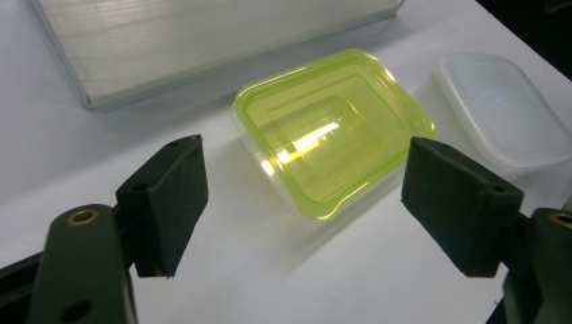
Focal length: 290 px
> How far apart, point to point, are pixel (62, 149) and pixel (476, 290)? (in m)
From pixel (62, 149) to pixel (476, 290) it is 0.344 m.
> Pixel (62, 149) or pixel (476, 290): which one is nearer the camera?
Of pixel (476, 290) and pixel (62, 149), the one nearer the lens is pixel (62, 149).
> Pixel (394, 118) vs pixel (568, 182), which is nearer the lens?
Out of pixel (394, 118) and pixel (568, 182), closest to the camera is pixel (394, 118).
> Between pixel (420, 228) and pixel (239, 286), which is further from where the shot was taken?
Of pixel (239, 286) and pixel (420, 228), the more distant from the viewpoint is pixel (420, 228).
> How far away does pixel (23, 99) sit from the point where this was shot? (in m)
By my estimate, pixel (23, 99) is 0.217 m from the camera.
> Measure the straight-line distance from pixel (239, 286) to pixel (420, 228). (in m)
The segment joining pixel (239, 286) and pixel (420, 228) has a length of 0.165 m.
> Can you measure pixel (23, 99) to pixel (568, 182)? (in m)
A string stretched from pixel (23, 99) to pixel (568, 182) would measure 0.548 m.
